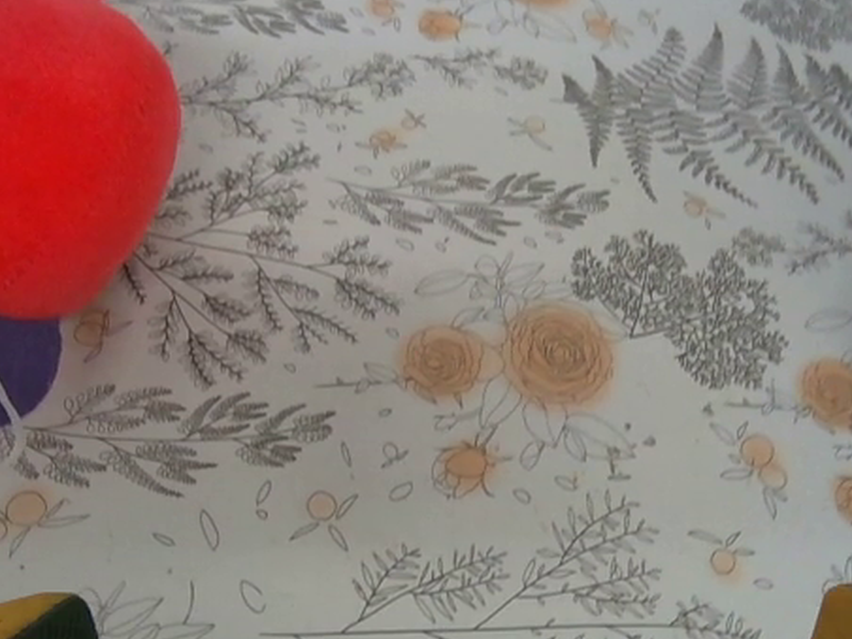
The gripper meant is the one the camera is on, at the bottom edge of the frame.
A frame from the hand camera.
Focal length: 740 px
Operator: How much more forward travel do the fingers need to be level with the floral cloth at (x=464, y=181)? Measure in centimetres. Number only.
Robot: 22.5
